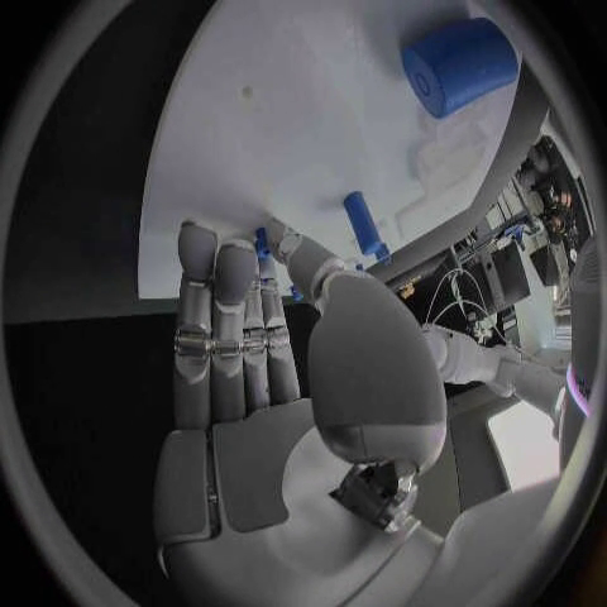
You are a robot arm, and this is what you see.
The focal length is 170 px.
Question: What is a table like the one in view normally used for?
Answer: It gives a flat surface for placing things and working on them.

Question: Range to pixel 411,180 in centimetres? No need to be exact. Answer in a sentence.
Answer: Pixel 411,180 sits 13 cm from the camera.

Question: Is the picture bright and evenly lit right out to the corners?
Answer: No, it's fairly dim, and the corners fade to black around a round fisheye-style view.

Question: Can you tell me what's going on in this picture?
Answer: A grey robotic hand is seen up close beside a white tabletop with several blue objects on it, with a cluttered room in the background.

